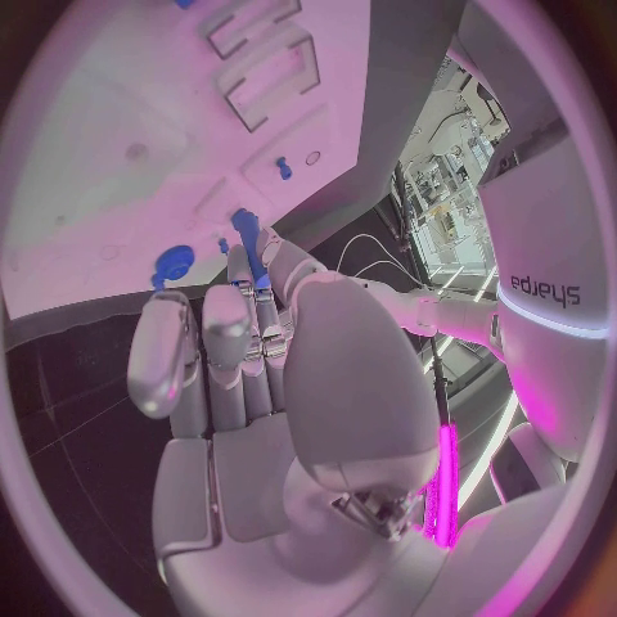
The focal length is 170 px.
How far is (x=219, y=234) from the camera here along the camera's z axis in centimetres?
23.9

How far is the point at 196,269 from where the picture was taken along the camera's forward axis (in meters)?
0.284

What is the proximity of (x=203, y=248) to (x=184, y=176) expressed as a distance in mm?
135

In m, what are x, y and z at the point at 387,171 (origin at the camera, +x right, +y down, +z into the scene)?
(0.231, -0.297, 0.381)

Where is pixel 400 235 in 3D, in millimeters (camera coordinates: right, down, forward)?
(433, -254, 668)

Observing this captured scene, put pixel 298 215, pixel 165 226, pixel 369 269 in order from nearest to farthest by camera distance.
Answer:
pixel 165 226 < pixel 298 215 < pixel 369 269

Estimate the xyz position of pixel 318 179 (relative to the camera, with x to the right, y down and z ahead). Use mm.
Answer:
(27, -175, 263)

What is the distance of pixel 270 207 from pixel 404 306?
38.5 cm

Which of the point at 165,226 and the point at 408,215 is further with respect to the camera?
the point at 408,215

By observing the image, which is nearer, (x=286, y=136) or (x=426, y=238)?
(x=286, y=136)

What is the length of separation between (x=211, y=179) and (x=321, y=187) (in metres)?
0.214

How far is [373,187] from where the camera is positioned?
44.1 cm

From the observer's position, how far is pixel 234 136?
120mm

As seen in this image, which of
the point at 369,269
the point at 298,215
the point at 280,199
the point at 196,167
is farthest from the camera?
the point at 369,269

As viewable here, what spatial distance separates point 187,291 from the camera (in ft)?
1.092

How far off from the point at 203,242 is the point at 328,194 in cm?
26.4

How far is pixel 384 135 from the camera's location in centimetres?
22.7

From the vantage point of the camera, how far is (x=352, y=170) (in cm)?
29.6

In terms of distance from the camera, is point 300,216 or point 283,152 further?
point 300,216

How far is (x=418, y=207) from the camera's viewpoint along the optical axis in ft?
8.929

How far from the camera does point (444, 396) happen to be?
0.492 m

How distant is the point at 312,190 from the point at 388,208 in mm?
590

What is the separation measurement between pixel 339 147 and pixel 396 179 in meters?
0.533
